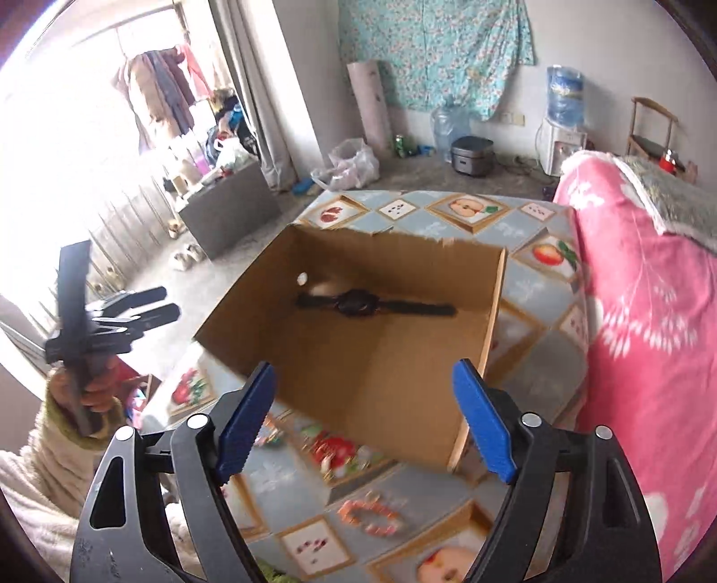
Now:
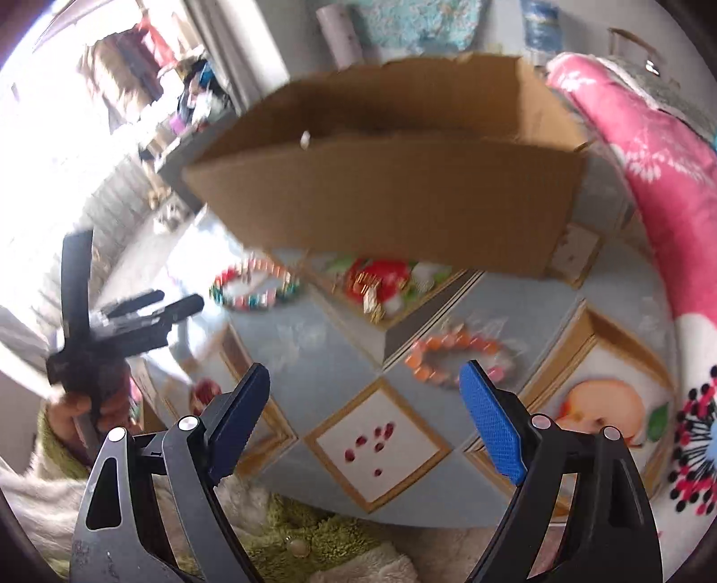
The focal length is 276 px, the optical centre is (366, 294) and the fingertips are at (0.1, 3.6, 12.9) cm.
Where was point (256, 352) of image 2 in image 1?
[248, 474]
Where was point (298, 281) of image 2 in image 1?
[281, 434]
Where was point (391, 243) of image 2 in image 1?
[349, 424]
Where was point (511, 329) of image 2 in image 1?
[409, 506]
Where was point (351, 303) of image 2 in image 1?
[313, 462]
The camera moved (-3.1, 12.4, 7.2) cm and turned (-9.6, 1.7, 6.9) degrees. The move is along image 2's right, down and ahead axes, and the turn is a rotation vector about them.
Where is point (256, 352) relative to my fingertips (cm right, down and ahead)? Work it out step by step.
Match in image 1: (248, 474)
Lens distortion: too large to triangulate
Depth ~ 18.1 cm
Right of the camera ~ -7.8 cm
Down from the camera ~ 4.1 cm
Offset = (right, down, depth) - fingertips = (-7.8, 4.1, 18.1) - (0.1, 3.6, 12.9) = (-7.9, 0.5, 5.2) cm
Between the fingers? no
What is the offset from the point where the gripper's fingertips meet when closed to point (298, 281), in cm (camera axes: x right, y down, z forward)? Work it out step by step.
Match in image 1: (281, 434)
Lens distortion: too large to triangulate
Depth ~ 20.5 cm
Right of the camera ~ -5.2 cm
Down from the camera ~ -1.0 cm
Offset = (right, down, depth) - fingertips = (-5.2, -1.0, 20.5) - (0.1, 3.6, 12.9) = (-5.3, -4.6, 7.6) cm
Between the fingers? no
